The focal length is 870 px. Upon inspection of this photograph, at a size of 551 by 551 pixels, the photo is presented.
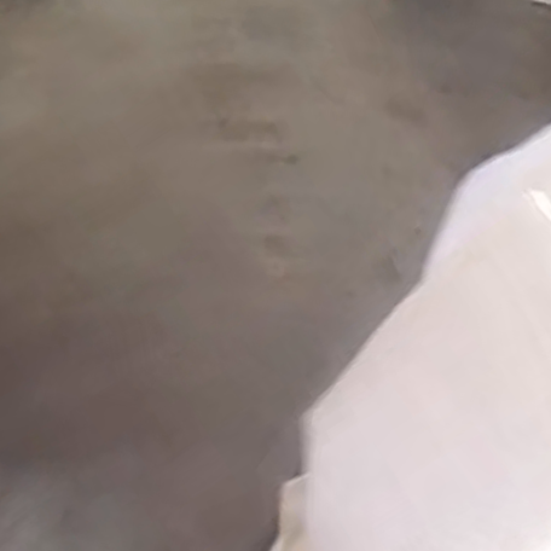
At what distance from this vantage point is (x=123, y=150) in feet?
6.392

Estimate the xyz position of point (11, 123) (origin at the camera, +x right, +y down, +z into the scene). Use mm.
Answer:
(-595, -341, 1914)

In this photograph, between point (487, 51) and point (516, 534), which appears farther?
point (487, 51)

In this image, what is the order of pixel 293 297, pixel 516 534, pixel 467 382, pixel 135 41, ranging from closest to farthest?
1. pixel 516 534
2. pixel 467 382
3. pixel 293 297
4. pixel 135 41

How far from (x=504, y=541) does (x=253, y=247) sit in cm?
149.6

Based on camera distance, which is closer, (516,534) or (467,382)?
(516,534)

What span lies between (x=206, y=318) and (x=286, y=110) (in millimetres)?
557

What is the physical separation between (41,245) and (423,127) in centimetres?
92.5

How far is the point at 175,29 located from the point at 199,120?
9.27 inches

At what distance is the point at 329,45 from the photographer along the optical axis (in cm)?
211.0

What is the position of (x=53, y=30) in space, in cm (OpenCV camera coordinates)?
(-52.4, -57.7, 201.1)

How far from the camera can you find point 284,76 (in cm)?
205.4

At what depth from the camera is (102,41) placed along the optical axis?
2.009 metres

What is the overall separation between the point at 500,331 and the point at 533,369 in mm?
38

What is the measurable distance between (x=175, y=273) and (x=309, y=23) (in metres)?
0.728

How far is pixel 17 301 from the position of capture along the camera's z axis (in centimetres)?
174.1

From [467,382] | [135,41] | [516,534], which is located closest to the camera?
[516,534]

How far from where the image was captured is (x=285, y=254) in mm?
1900

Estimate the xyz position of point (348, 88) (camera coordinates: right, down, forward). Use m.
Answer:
(0.172, -0.445, 2.076)

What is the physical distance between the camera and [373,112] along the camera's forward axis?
205.6 centimetres

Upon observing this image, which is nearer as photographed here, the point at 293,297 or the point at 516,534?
the point at 516,534

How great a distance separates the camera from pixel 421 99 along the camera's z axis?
2117 mm

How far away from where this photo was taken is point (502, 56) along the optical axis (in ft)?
7.138
